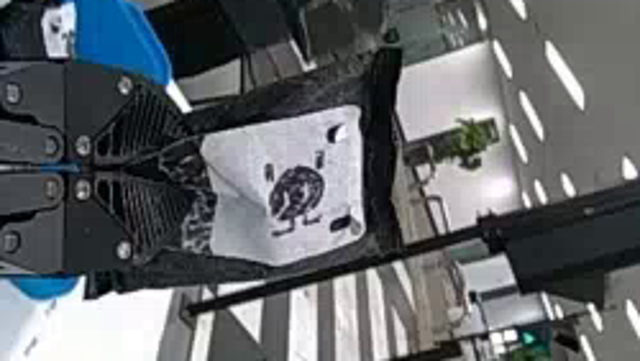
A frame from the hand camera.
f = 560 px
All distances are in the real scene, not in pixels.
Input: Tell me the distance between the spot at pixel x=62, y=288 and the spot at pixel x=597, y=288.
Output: around 1.848 m
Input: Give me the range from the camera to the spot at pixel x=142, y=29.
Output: around 0.564 m
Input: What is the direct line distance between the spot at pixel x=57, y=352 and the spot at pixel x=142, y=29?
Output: around 0.306 m
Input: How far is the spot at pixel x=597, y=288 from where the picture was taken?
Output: around 1.812 m
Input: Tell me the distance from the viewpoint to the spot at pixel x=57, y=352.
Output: around 0.449 m
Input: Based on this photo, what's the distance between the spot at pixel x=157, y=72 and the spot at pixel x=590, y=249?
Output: around 1.593 m
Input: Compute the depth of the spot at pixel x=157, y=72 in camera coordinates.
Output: around 0.578 m
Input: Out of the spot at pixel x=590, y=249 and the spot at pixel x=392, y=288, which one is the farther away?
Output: the spot at pixel x=392, y=288
